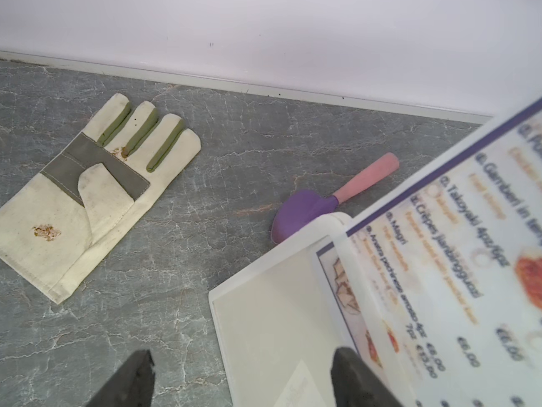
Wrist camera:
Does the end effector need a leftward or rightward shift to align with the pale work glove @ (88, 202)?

left

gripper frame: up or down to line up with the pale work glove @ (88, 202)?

down

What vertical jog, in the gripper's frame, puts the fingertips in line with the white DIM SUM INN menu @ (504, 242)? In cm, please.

up 3.2

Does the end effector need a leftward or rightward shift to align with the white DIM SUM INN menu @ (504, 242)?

right

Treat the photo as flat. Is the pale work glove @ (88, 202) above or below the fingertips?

above

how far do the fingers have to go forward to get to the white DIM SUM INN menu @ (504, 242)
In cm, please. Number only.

2.2

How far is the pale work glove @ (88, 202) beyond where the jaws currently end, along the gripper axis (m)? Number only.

0.244

